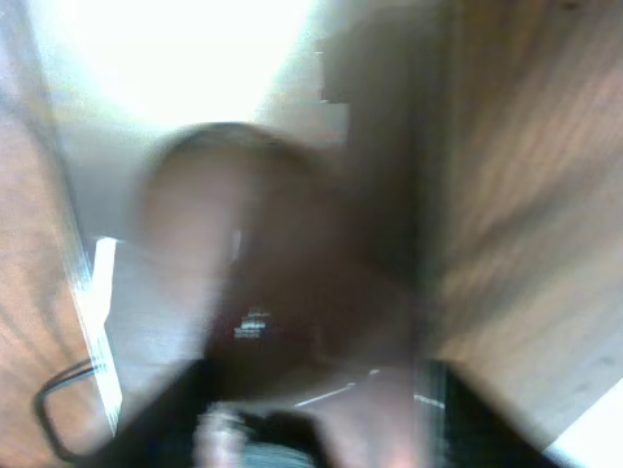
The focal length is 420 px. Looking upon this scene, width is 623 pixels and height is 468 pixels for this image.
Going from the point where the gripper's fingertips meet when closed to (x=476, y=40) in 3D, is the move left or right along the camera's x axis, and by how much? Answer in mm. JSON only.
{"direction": "right", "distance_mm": 68}

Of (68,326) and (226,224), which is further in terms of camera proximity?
(68,326)

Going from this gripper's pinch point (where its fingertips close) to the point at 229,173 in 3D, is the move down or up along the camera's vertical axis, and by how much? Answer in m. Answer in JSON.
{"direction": "up", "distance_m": 0.062}

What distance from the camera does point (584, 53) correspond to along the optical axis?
19.1 centimetres

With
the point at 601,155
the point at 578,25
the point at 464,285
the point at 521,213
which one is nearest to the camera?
the point at 578,25

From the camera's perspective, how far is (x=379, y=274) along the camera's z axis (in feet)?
0.91

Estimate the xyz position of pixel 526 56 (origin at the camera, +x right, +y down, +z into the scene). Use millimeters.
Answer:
(98, -81, 187)

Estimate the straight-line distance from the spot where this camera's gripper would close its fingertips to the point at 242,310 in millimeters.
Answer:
176

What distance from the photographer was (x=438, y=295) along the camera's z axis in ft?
1.05

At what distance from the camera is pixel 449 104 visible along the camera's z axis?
198 millimetres

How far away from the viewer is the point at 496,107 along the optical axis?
0.20 m

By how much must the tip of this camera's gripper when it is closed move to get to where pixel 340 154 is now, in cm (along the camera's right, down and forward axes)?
(1.1, -7.2, 10.7)

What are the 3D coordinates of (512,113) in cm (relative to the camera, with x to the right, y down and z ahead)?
(10.2, -6.1, 20.9)

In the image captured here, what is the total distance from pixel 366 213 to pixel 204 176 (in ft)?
0.30

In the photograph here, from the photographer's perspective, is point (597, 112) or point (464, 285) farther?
point (464, 285)

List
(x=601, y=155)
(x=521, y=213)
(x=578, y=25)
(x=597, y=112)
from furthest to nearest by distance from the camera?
(x=521, y=213), (x=601, y=155), (x=597, y=112), (x=578, y=25)

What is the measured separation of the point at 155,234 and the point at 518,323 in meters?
0.33

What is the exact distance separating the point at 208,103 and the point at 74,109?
0.05 meters

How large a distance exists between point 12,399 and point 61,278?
0.14 metres

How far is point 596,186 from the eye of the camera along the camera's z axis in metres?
0.26

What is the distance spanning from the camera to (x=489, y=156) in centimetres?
22.7

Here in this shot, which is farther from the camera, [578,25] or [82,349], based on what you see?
[82,349]

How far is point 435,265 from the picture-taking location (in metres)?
0.29

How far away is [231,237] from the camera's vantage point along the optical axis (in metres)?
0.22

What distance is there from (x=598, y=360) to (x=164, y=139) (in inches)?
23.26

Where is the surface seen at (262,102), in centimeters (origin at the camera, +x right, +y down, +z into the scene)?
(-2.0, -5.5, 17.7)

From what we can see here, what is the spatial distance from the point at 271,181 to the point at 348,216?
0.167 feet
